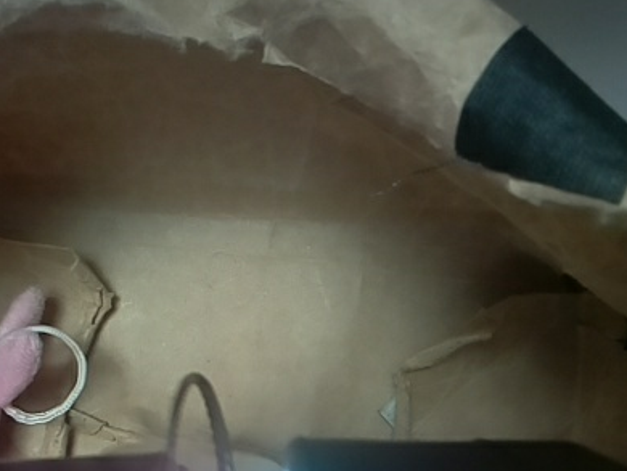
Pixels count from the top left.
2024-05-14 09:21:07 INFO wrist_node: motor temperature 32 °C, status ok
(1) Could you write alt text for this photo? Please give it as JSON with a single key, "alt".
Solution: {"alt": "Close view of creased papery material with torn edges, with a pale ring and a soft fuzzy item at the left"}
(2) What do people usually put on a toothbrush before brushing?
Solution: Toothpaste
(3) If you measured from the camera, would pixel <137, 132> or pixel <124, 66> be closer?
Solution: pixel <124, 66>
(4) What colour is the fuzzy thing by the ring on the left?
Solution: Pink
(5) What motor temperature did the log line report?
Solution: 32 °C
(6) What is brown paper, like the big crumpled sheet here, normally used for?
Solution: It is normally used for wrapping, packing or making bags.
